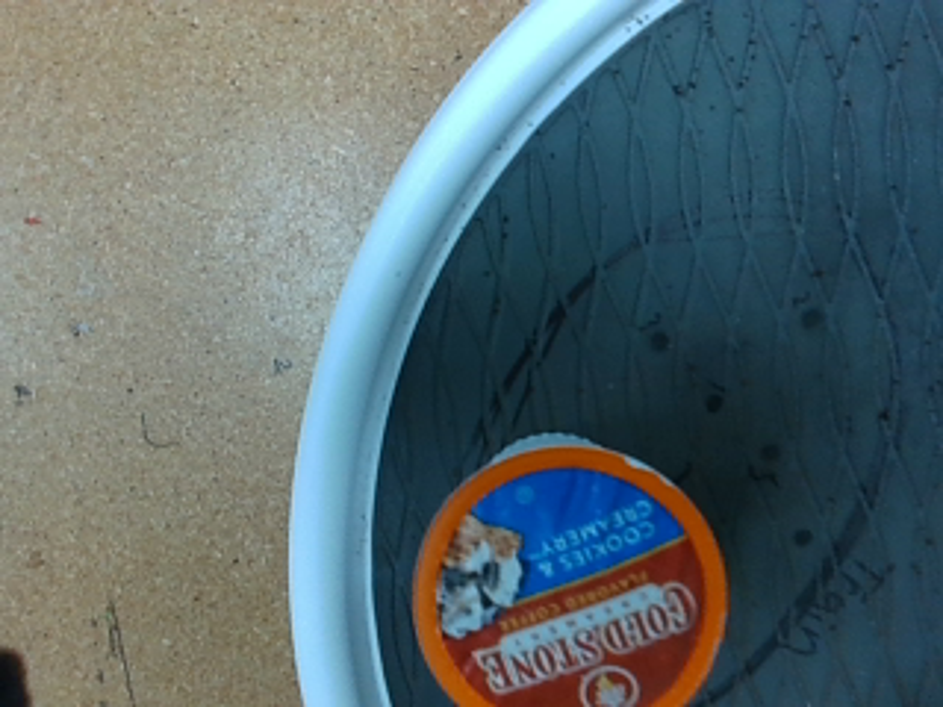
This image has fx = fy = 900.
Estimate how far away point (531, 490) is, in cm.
14.4
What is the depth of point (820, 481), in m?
0.187
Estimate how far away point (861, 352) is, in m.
0.183
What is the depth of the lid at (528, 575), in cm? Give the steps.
Physical size ≈ 4.9 cm
Edges: (416, 575), (723, 575)
Apparent size = 723 - 416 = 307 px
Distance = focal length * physical size / apparent size = 900 * 4.9 / 307 = 14.4 cm
